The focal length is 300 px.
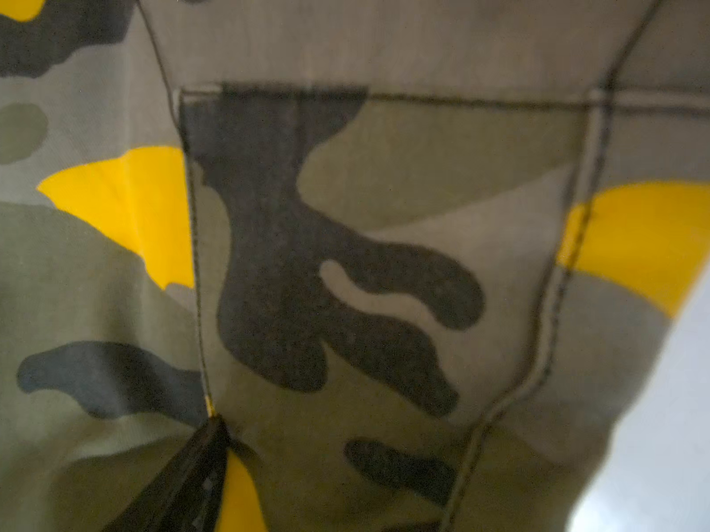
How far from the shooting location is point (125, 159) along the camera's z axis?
84 mm

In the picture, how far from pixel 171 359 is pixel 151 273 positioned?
0.03 m

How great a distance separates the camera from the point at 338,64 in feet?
0.21

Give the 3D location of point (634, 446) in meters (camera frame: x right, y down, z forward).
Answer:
(0.077, 0.047, 0.091)

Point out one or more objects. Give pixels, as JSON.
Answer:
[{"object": "trousers", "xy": [318, 276]}, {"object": "stitched patch pocket", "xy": [378, 240]}]

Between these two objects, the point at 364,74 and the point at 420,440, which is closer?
the point at 364,74

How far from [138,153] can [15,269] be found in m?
0.07

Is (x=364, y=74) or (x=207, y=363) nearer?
(x=364, y=74)

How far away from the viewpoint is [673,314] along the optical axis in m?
0.08

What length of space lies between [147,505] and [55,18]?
0.13 m

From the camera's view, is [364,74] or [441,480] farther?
[441,480]

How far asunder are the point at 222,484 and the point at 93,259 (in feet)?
0.26

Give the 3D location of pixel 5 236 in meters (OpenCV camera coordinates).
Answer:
(-0.124, -0.010, 0.094)

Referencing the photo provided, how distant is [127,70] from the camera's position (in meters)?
0.08

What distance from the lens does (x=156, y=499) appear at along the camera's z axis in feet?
0.19

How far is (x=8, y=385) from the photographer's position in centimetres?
10.1

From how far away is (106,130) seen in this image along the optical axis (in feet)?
0.27

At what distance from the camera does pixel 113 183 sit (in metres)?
0.09
